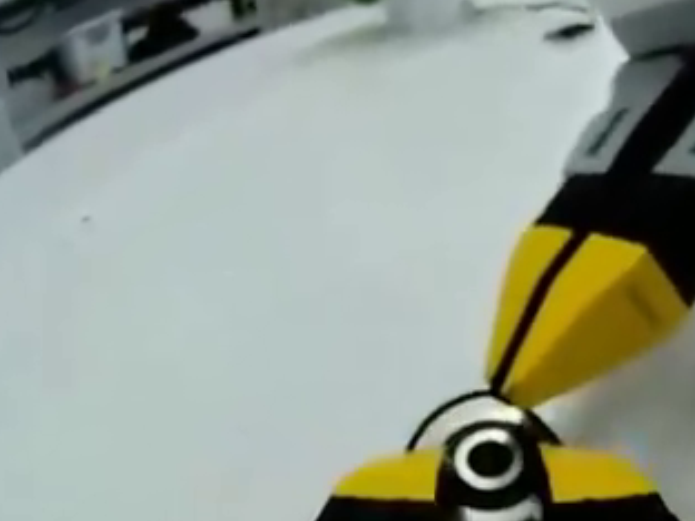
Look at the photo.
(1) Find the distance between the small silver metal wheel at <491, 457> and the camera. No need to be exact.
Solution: It's 12 cm away.
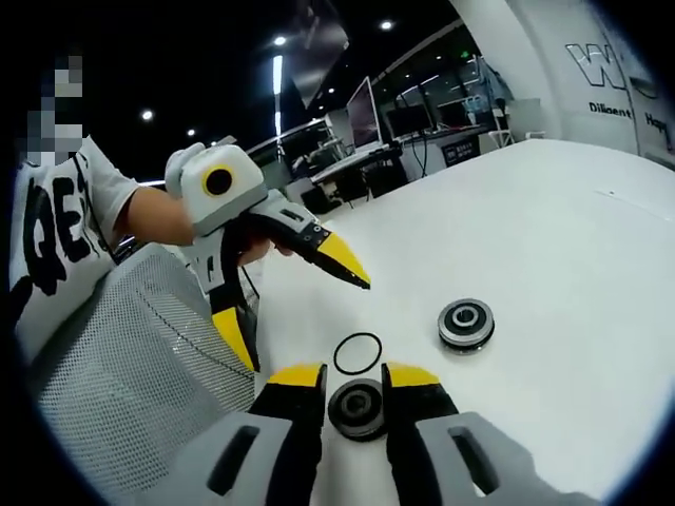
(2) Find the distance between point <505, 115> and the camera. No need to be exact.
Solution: It's 146 cm away.
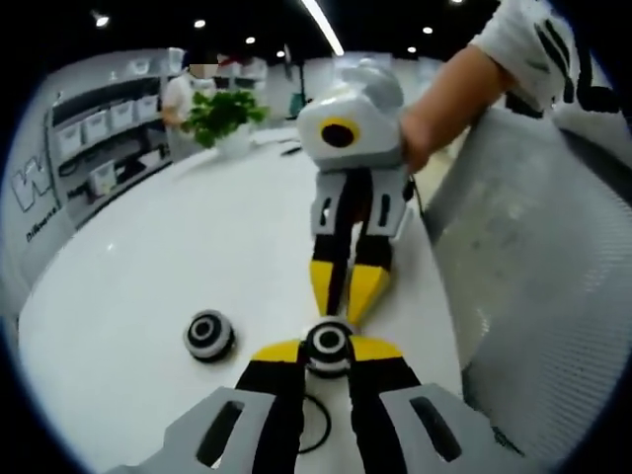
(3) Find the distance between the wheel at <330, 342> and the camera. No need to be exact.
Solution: It's 12 cm away.
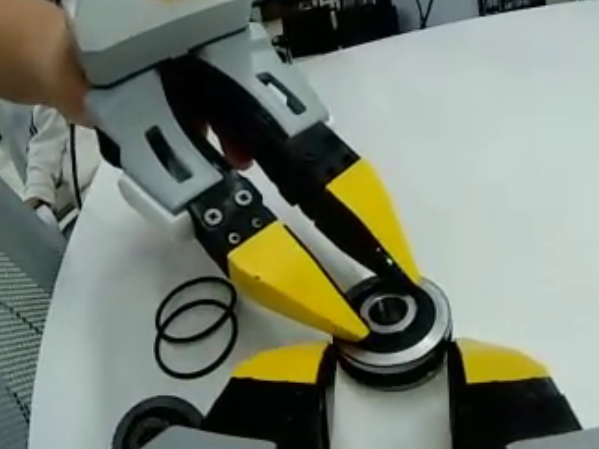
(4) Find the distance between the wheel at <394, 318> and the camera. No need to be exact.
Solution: It's 13 cm away.
